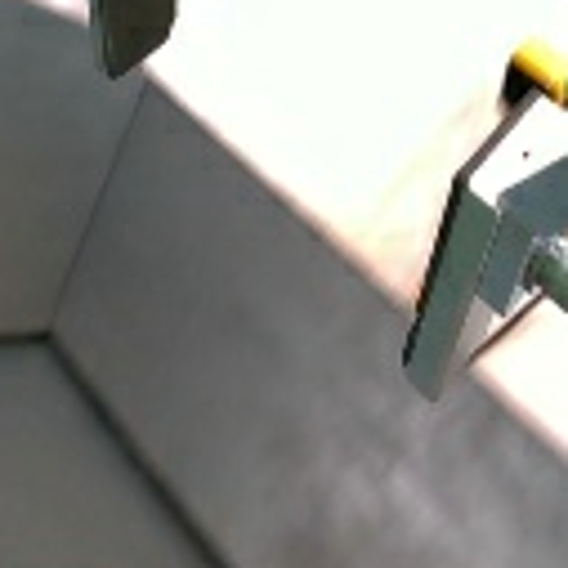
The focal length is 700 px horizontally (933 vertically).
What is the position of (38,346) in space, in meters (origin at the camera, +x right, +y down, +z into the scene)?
(-0.189, 0.036, 0.525)

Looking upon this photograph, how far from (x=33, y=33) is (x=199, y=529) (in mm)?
318

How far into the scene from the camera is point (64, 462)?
0.447 meters

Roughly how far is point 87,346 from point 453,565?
0.940ft

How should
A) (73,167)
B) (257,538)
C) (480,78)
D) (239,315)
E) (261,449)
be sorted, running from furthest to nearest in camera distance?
(480,78), (73,167), (239,315), (261,449), (257,538)

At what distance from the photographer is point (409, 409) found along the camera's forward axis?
0.499m

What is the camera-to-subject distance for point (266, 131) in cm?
70.6

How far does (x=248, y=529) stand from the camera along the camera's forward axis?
1.504 feet

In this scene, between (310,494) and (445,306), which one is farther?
(310,494)

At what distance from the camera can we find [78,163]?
573 millimetres

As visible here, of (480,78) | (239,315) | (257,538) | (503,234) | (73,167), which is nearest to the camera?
(503,234)

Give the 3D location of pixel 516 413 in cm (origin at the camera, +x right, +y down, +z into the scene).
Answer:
(16.1, 6.8, 50.0)

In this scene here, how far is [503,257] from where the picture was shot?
0.107 metres

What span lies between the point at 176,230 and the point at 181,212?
14mm

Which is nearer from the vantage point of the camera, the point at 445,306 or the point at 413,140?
the point at 445,306

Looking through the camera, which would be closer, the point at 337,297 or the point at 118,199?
the point at 337,297

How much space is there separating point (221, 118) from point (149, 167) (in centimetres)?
15.3

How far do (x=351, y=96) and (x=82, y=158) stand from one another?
25.1 centimetres

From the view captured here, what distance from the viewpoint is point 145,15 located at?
0.155m

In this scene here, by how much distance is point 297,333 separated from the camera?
52.7cm

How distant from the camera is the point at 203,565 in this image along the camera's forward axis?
451 millimetres

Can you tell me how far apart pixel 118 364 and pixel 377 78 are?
310 mm

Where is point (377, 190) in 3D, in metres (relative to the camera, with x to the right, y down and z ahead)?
(0.083, -0.062, 0.638)
